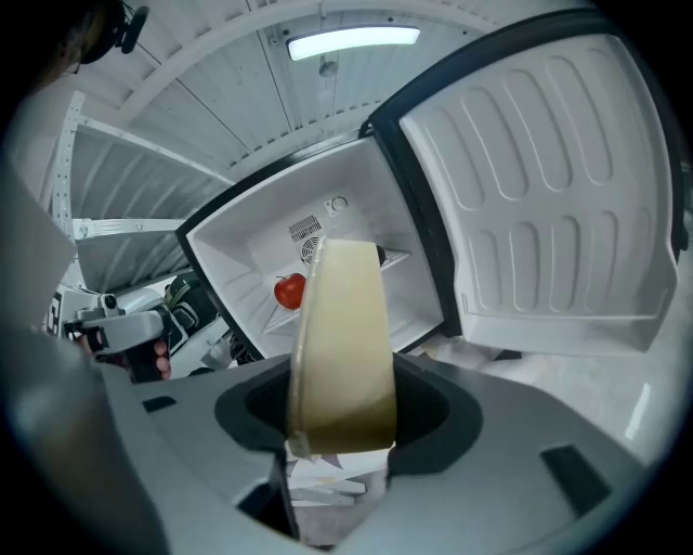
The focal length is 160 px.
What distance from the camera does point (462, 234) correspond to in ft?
0.69

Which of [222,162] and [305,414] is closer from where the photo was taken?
[305,414]

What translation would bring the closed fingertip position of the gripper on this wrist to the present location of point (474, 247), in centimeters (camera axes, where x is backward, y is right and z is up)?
(-10.1, 20.1, 9.2)

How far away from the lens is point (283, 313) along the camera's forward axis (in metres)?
0.37

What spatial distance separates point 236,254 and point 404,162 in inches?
15.60

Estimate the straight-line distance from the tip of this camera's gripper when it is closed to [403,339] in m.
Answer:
0.30

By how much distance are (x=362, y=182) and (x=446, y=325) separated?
1.278 feet

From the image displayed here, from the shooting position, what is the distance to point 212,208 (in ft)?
0.72

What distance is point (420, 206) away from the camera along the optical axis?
0.23m

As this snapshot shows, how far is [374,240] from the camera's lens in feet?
1.52

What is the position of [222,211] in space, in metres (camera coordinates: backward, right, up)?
(-0.225, -0.206, 0.103)

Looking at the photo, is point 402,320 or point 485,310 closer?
point 485,310

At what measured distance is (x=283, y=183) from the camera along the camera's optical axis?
0.26 metres

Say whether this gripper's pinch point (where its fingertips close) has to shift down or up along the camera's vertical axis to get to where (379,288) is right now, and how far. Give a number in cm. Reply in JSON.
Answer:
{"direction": "up", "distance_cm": 4.3}

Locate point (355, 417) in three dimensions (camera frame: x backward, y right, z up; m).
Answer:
(-0.075, 0.005, -0.082)

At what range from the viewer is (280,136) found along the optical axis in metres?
2.02

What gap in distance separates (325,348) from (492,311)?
0.30 metres

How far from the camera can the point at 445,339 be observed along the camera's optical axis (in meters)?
0.35

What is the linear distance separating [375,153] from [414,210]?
12.7cm

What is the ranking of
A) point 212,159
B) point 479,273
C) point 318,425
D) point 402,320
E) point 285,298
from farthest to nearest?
point 212,159 > point 402,320 > point 285,298 > point 479,273 > point 318,425

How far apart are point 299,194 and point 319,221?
0.11 m

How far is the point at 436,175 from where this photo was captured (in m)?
0.19

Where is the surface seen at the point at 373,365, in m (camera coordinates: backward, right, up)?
(-0.093, 0.017, -0.057)

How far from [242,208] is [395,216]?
29.6 cm

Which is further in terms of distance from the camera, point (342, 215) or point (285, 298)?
point (342, 215)

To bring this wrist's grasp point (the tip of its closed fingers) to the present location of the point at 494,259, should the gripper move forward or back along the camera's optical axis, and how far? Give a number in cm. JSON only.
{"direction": "forward", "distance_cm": 8.7}

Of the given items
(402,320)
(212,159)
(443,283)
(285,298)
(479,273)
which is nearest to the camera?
(479,273)
